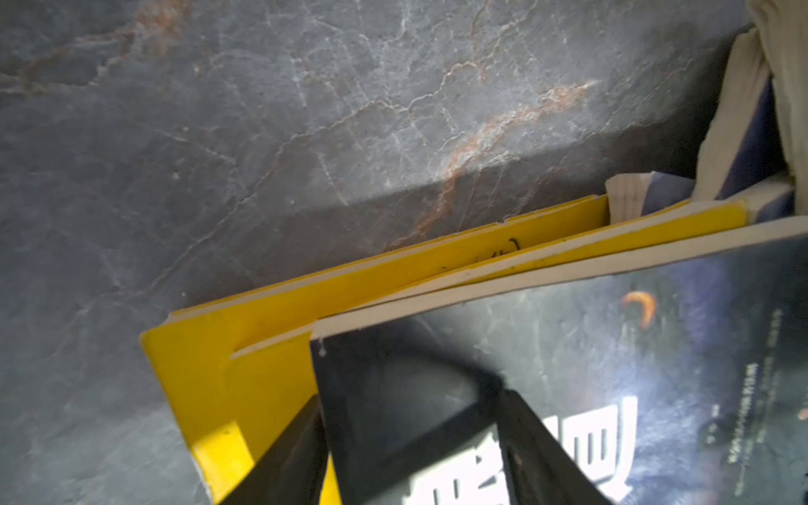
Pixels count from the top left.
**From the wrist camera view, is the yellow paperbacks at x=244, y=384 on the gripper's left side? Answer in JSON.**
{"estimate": true}

